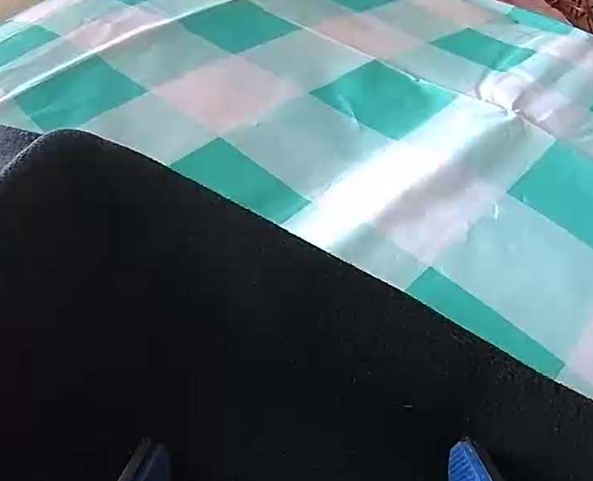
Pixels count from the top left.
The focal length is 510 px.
Operator: Nearer to camera: the black pants located at <274, 403>, or the checked sheet located at <470, 124>?
Robot: The black pants
Operator: Find the depth of the spot at <287, 431>. No need to be exact.
Robot: 4 inches
Operator: Between the spot at <258, 356> and the spot at <353, 251>, what's closest to the camera?
Robot: The spot at <258, 356>
Operator: Checking: how far is the spot at <375, 377> from my camera right now? No need to be exact.
Robot: 5 inches
Operator: Is the gap between the camera and the spot at <39, 430> smaller than 7 inches?
Robot: Yes
Operator: dist the black pants located at <274, 403> to the checked sheet located at <470, 124>? No need to be exact.
Robot: 7 inches
Operator: Quick one: depth of the spot at <240, 315>? No need to be exact.
Robot: 5 inches
Operator: From this vantage point, how far off is the spot at <347, 30>? No need to be exact.
Robot: 12 inches
